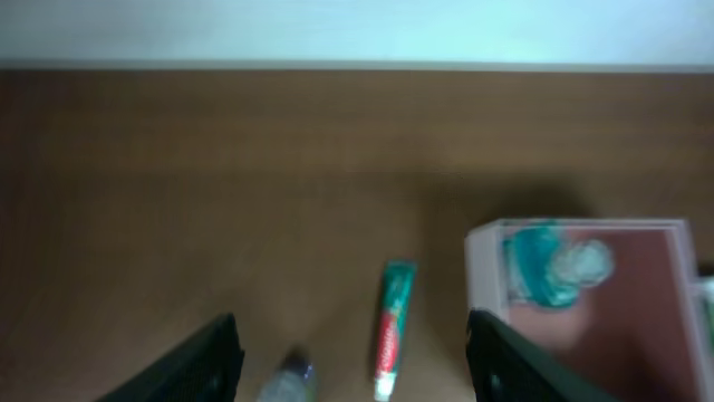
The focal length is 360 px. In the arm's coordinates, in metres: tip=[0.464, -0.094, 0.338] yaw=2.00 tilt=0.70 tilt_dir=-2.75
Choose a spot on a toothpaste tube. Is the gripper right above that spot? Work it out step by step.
Toothpaste tube: pixel (399, 271)
Spot straight below the gripper: (347, 299)
Gap right in the image ~ 0.062 m
Gap up in the image ~ 0.031 m
Image right, in the arm's axes = (cos(yaw), sin(yaw)) = (cos(2.00), sin(2.00)) = (-0.416, 0.909)
Image up, in the arm's axes = (-sin(yaw), cos(yaw)) = (-0.909, -0.416)
Move = gap right * image right + gap up * image up = 0.062 * (-0.416, 0.909) + 0.031 * (-0.909, -0.416) = (-0.054, 0.043) m
New position = tip + move = (0.464, -0.094) + (-0.054, 0.043) = (0.410, -0.051) m
Length of the move = sqrt((-0.054)**2 + 0.043**2) = 0.069 m
Lined up (within 0.02 m)? 0.069 >= 0.02, so no
